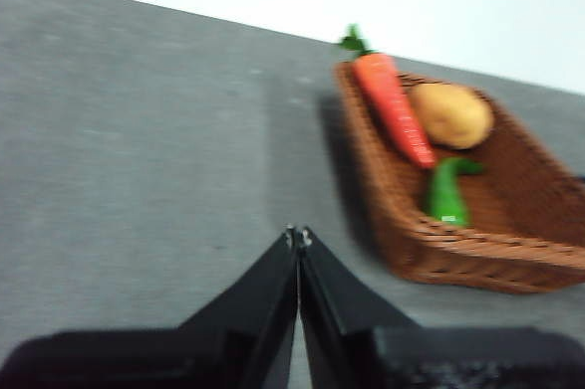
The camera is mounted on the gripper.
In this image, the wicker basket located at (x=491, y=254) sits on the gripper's right.
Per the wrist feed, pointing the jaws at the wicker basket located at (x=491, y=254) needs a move down.
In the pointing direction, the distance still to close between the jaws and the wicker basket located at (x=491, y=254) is 0.113 metres.
